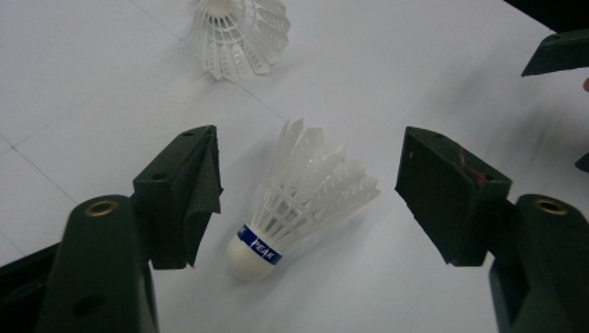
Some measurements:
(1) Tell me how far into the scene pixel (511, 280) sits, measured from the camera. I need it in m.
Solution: about 0.07 m
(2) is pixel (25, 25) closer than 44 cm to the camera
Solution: yes
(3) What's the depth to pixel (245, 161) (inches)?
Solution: about 7 in
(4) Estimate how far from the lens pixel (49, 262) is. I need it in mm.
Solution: about 64 mm
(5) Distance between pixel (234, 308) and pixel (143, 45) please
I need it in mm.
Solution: about 181 mm
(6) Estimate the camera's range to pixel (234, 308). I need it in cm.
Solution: about 15 cm
